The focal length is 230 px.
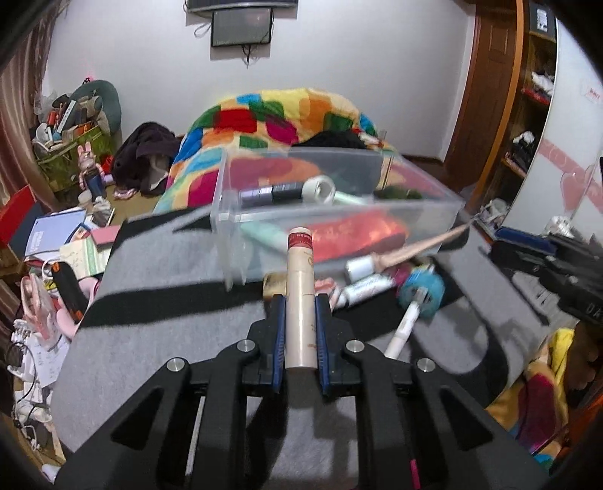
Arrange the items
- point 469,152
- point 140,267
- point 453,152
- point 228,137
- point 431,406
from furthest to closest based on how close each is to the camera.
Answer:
point 453,152, point 469,152, point 228,137, point 140,267, point 431,406

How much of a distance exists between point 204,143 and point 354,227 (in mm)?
683

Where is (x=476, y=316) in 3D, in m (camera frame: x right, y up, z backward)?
(0.179, -0.075, -0.178)

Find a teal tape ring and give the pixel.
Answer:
(434, 288)

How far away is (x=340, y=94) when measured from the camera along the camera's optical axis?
155.8 centimetres

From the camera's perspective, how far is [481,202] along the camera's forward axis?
1.24 meters

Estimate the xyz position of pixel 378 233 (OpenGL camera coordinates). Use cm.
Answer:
(7.2, 0.9, -20.8)

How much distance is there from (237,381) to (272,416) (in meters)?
0.09

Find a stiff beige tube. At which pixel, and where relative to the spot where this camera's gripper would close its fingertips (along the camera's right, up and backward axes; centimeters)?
[299,297], offset (-0.1, 0.8, 1.8)

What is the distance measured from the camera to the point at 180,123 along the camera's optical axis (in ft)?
4.61

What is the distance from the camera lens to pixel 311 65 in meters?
1.34

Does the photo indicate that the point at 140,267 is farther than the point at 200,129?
No

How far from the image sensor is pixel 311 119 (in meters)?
0.84

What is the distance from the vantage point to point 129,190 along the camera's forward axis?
2.480 feet

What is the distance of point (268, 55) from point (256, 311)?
5.701 feet

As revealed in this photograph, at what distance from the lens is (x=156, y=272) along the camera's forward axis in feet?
0.65

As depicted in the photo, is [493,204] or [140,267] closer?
[140,267]

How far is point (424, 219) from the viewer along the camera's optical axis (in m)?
0.21

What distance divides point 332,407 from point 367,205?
154 millimetres
